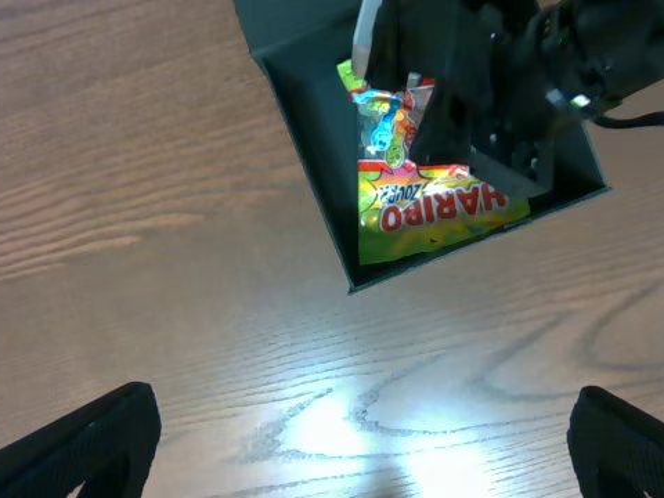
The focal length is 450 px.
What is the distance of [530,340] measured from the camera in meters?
0.39

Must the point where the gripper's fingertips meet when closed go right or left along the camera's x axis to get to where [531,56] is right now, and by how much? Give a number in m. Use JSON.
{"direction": "right", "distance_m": 0.094}

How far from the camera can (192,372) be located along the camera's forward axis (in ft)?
1.37

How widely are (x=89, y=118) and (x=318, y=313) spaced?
269mm

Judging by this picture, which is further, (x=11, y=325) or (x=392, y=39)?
(x=11, y=325)

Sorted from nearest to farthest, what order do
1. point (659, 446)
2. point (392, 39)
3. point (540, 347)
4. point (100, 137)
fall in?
point (659, 446) → point (392, 39) → point (540, 347) → point (100, 137)

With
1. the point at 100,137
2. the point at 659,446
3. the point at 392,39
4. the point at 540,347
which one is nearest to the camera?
the point at 659,446

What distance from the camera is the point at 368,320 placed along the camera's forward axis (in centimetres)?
40.1

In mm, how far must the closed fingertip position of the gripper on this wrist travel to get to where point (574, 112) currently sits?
192

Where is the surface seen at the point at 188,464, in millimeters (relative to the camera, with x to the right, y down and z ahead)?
(-132, 200, 423)

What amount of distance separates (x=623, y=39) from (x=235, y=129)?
0.999ft

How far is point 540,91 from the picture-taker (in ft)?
0.71

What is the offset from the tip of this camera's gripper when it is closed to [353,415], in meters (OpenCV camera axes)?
(0.015, 0.117, 0.312)

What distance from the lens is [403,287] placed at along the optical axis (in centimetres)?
39.7

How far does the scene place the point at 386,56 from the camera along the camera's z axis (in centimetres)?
22.4

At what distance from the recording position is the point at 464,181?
36.7 centimetres

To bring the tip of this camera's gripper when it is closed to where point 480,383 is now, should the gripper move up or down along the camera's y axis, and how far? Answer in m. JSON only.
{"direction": "down", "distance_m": 0.087}

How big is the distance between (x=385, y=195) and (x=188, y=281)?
0.19 m

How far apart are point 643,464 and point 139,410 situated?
0.09m

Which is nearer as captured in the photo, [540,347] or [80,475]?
[80,475]

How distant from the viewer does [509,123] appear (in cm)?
23.9

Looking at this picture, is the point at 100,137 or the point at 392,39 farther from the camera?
the point at 100,137

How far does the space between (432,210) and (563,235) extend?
0.12 metres

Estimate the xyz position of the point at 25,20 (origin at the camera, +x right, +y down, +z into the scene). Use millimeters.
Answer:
(-272, -204, 414)

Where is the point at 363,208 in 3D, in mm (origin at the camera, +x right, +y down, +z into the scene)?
(27, -35, 382)

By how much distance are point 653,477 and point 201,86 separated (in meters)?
0.41

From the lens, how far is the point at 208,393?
0.42 m
